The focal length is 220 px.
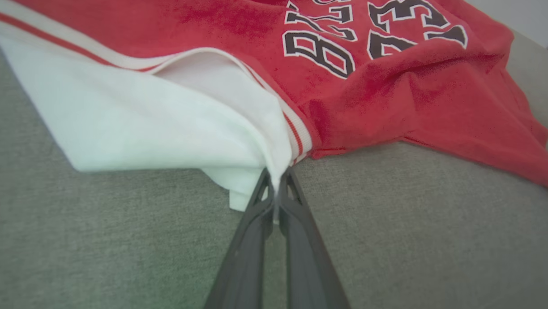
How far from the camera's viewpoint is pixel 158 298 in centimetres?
8.9

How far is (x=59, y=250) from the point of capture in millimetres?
91

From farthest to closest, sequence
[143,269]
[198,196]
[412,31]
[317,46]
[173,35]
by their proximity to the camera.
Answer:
[412,31] → [317,46] → [173,35] → [198,196] → [143,269]

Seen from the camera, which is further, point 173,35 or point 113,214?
point 173,35

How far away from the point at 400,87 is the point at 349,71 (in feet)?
0.12

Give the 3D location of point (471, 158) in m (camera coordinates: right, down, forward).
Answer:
(0.150, 0.002, 0.160)

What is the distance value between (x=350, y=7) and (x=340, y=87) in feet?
0.41

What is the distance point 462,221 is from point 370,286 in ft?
0.27

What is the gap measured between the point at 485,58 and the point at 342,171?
0.569 ft

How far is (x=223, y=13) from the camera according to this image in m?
0.16

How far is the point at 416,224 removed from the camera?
5.05 inches

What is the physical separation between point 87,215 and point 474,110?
0.26 m

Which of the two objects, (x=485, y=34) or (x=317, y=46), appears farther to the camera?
(x=485, y=34)

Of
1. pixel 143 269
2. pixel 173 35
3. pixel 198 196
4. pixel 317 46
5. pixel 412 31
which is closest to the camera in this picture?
pixel 143 269

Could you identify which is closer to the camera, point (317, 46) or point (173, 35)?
point (173, 35)

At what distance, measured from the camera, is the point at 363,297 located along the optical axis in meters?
0.11

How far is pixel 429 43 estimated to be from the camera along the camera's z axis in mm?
157

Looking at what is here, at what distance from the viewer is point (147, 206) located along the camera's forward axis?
0.349 feet

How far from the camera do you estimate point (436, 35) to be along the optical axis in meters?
0.18

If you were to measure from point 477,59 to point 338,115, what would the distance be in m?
0.15

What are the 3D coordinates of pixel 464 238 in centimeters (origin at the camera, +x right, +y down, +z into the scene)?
(12.1, 5.3, 13.1)

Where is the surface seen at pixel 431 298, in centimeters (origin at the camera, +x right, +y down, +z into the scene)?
(8.8, 8.0, 11.3)

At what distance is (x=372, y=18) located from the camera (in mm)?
204
